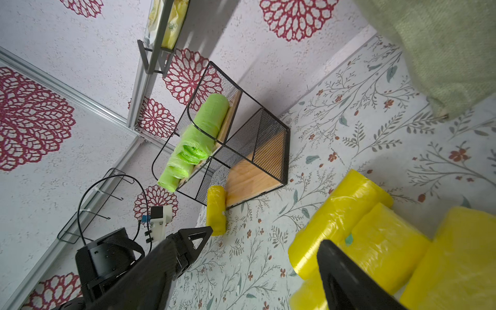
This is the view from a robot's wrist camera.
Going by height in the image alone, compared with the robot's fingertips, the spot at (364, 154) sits higher.
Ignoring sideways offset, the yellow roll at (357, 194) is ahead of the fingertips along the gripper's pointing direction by 9.2 cm.
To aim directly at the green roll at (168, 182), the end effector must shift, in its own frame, down.
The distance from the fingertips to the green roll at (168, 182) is 43.2 cm.
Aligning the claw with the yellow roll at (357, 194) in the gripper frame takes 12.3 cm right and 3.8 cm down.
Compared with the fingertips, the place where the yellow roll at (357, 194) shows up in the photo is higher.
